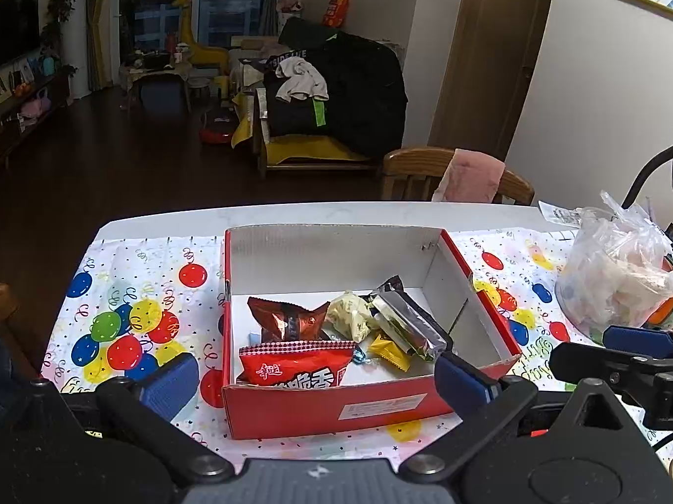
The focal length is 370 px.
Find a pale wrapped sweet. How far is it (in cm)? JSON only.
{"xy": [349, 317], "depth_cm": 41.8}
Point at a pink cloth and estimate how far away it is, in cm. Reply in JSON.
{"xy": [465, 181], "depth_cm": 93.3}
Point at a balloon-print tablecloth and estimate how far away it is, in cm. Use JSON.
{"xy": [134, 304], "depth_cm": 44.7}
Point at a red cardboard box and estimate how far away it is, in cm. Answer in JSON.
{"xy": [371, 408], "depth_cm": 31.9}
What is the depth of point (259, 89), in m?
1.798
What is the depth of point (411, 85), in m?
2.034
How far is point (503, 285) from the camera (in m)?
0.563
